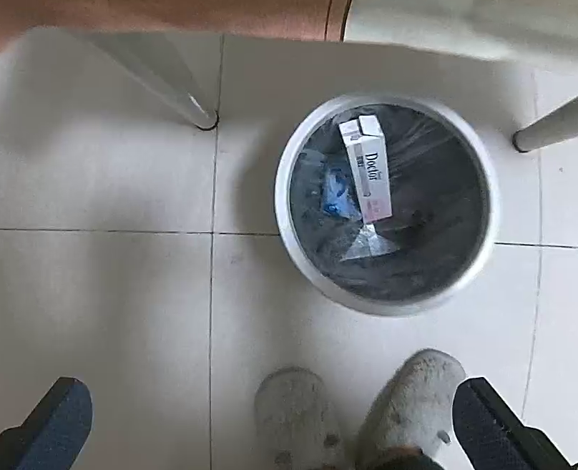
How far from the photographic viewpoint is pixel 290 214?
0.47 metres

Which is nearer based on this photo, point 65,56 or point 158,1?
point 158,1

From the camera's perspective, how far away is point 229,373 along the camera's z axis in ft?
2.34

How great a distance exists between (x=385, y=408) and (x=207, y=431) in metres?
0.31

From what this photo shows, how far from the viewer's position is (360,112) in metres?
0.49

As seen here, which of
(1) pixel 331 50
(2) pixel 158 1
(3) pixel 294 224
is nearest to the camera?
(2) pixel 158 1

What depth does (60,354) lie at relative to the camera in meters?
0.71

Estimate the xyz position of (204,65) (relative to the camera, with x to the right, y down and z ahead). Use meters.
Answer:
(-0.148, -0.303, 0.733)

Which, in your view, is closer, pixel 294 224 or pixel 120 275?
pixel 294 224

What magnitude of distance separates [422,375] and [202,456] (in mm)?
411

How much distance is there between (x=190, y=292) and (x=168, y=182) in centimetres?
19.1

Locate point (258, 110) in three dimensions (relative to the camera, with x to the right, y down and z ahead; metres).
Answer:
(-0.051, -0.212, 0.729)

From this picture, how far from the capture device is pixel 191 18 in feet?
0.83

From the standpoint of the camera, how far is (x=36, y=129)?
72.8 cm

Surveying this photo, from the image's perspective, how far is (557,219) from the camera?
2.368 feet

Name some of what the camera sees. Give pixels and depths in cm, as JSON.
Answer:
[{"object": "long box", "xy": [367, 167], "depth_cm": 53.7}, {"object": "blue scrap", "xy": [334, 192], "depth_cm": 59.7}, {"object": "round white bin", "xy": [478, 224], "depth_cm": 47.6}, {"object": "pale tiled floor", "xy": [16, 310], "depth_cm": 71.4}]

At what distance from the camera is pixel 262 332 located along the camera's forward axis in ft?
2.35

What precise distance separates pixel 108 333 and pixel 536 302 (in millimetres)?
778
